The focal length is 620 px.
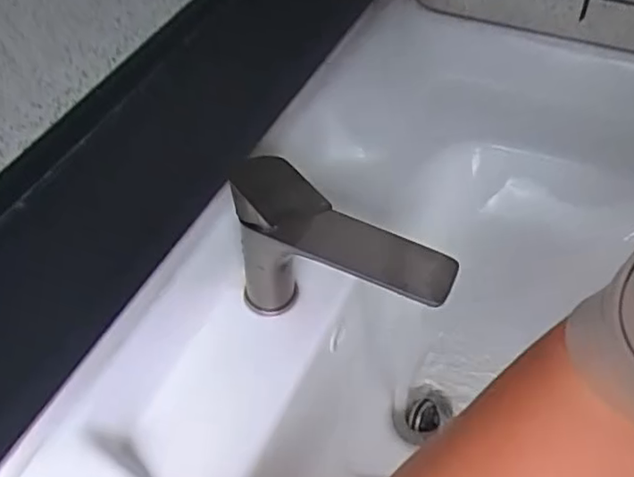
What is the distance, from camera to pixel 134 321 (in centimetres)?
47.5

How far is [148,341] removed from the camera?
1.605ft

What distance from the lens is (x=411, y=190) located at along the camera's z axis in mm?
671

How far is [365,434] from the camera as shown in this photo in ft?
1.929

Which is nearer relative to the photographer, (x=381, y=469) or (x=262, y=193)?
(x=262, y=193)

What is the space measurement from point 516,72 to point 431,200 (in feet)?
0.586

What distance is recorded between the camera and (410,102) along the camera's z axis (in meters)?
0.656

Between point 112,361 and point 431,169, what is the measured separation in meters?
0.384

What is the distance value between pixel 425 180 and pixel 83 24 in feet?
1.340

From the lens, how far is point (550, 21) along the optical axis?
0.669 m

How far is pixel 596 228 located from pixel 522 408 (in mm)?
312

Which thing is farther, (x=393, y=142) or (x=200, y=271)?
(x=393, y=142)

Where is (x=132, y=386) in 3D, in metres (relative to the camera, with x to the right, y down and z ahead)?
(-0.142, 0.114, 0.475)

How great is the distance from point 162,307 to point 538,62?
1.606 feet

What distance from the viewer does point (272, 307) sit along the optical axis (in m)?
0.535

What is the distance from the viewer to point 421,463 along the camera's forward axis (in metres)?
0.334

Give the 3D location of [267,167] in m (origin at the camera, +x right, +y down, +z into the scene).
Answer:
(-0.035, -0.050, 0.437)

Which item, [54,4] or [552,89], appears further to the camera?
[552,89]

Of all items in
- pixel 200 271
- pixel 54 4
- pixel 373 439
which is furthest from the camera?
pixel 373 439

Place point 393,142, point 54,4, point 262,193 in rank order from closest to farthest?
point 54,4 → point 262,193 → point 393,142

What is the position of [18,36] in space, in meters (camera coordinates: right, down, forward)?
(-0.153, -0.104, 0.319)

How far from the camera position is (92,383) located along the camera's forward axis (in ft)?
1.455

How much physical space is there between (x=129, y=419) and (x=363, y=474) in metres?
0.222
